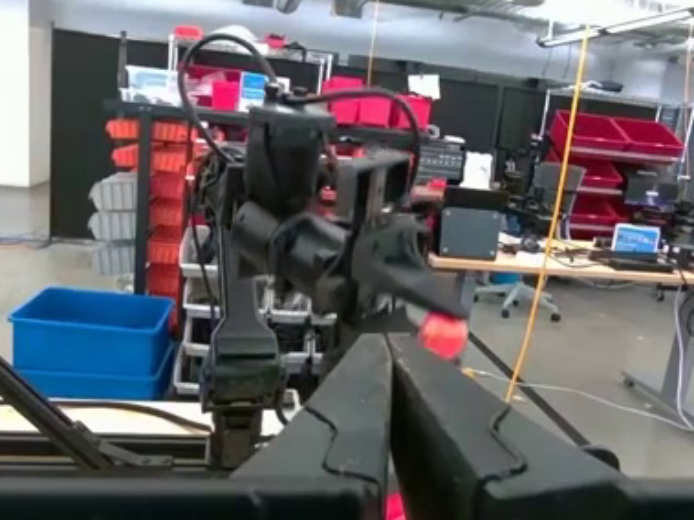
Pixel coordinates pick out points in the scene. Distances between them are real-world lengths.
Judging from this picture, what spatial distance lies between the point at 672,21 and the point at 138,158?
483.7cm

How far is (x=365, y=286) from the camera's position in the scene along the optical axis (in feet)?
1.34

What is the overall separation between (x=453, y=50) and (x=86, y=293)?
13.402 ft

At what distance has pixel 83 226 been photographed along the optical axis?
434.5 centimetres

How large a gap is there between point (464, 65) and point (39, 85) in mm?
3764

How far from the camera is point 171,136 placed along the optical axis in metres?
2.45

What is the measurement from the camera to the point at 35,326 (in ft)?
6.76

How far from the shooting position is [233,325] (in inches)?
23.94

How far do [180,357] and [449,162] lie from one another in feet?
8.80

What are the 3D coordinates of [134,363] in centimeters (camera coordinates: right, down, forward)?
(-77.7, 37.6, 212.3)

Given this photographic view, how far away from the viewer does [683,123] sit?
206.08 inches

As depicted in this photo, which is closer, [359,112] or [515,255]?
[359,112]

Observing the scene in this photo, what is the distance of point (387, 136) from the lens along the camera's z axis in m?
2.19

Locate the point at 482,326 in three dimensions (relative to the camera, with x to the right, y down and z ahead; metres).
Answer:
(0.872, 0.432, 3.869)

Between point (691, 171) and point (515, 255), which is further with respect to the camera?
point (691, 171)

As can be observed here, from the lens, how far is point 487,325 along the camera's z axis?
154.37 inches

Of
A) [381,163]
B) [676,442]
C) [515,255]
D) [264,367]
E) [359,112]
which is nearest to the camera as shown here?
[381,163]

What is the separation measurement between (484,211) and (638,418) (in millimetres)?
1446

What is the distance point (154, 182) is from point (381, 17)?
343.6 centimetres

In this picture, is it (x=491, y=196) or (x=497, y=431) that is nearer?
(x=497, y=431)

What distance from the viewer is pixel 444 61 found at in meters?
5.31

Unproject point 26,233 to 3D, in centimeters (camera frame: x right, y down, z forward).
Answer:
(-243.8, -20.3, 437.1)

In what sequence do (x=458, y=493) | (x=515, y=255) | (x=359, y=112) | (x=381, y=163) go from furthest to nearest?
(x=515, y=255), (x=359, y=112), (x=381, y=163), (x=458, y=493)
